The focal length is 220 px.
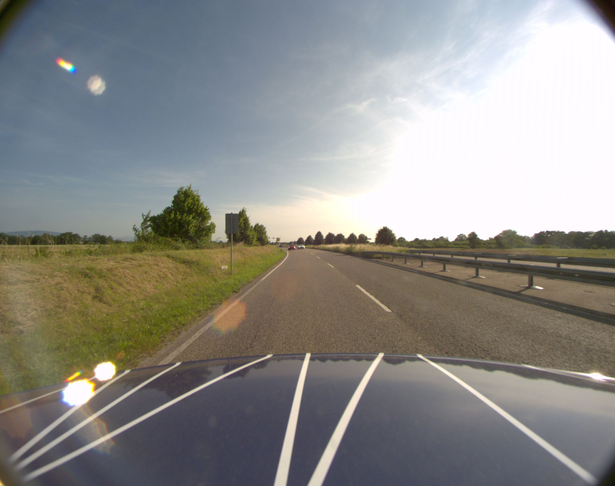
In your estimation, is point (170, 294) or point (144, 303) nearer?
point (144, 303)

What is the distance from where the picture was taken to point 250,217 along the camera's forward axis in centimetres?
3243

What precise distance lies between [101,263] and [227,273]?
4303mm

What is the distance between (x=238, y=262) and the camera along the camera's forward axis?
45.2 ft

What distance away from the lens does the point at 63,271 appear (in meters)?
5.16

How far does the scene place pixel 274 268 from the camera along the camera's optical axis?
50.1ft

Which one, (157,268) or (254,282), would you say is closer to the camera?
(157,268)

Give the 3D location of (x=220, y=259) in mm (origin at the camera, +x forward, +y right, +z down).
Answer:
(12229, -5010, 798)

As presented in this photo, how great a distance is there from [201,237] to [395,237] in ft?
183

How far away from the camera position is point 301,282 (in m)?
9.33

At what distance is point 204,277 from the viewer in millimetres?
8860

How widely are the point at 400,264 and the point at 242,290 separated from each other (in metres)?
11.9

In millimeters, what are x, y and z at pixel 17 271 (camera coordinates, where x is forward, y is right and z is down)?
(4671, -6298, 566)

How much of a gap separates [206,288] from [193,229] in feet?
27.5

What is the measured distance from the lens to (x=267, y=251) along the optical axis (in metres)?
26.7

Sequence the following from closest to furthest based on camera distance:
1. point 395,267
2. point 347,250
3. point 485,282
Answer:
point 485,282, point 395,267, point 347,250

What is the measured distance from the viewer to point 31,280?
4.26 meters

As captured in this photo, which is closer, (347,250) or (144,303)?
(144,303)

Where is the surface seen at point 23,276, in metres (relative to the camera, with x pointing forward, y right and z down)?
(4.32, -5.71, 0.63)

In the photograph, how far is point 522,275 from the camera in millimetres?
6401

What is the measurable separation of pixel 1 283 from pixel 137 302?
2.08 metres

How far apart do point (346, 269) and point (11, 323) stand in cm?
1190

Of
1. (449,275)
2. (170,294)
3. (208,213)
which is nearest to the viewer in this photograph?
(170,294)
